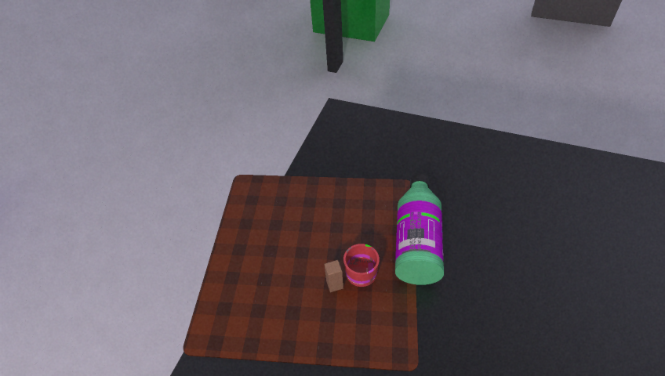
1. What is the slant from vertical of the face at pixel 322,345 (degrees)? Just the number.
90
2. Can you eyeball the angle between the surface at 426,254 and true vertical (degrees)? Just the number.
79
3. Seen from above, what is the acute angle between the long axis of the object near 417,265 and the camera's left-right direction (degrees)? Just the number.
83
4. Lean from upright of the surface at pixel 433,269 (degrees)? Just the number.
0
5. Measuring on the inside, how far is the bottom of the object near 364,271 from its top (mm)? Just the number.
31
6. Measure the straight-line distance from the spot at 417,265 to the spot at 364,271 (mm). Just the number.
86
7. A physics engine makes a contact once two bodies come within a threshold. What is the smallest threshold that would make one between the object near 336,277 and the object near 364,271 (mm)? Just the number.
8
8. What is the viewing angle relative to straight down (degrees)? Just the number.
40
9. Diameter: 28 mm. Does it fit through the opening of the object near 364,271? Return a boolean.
true
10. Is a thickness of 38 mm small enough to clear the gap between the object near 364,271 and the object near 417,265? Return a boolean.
false
